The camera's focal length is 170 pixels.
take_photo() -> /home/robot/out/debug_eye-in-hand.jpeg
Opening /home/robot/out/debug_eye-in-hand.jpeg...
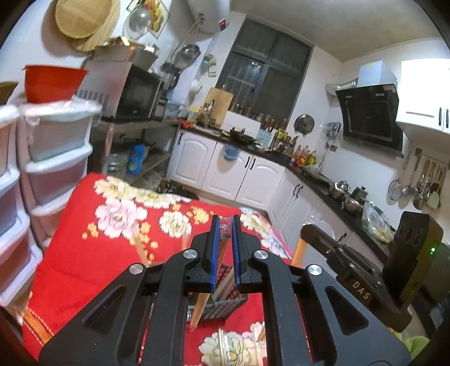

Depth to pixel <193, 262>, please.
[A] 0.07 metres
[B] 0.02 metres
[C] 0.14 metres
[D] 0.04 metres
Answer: A
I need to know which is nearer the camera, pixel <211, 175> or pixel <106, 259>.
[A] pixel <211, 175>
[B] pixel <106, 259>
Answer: B
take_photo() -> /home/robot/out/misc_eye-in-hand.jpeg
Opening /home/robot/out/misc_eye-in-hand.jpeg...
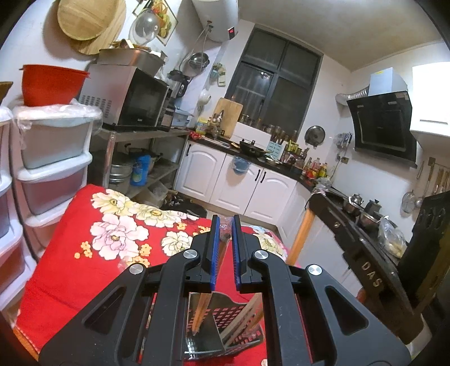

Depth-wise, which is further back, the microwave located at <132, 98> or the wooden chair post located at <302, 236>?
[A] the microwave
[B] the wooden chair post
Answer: A
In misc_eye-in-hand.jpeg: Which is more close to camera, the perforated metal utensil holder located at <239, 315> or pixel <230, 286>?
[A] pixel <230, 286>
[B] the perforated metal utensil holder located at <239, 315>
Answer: B
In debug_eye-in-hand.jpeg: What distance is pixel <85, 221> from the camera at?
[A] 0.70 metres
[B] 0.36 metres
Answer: B
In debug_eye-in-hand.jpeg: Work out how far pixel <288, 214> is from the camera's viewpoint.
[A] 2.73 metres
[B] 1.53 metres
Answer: B
